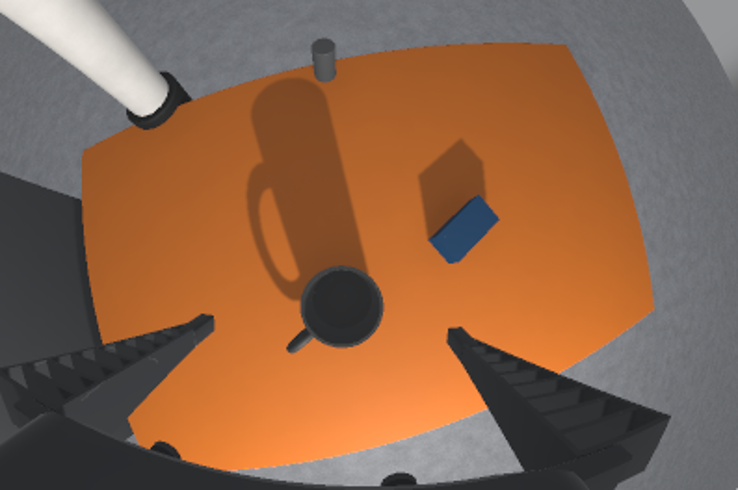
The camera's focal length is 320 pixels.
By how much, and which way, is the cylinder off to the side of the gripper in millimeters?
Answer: 25 to the left
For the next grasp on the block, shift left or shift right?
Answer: right
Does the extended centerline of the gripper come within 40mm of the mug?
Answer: nope
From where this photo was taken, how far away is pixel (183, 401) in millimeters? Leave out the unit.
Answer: 325
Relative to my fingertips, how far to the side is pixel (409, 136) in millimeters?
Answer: 80 to the right
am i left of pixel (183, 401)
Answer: nope
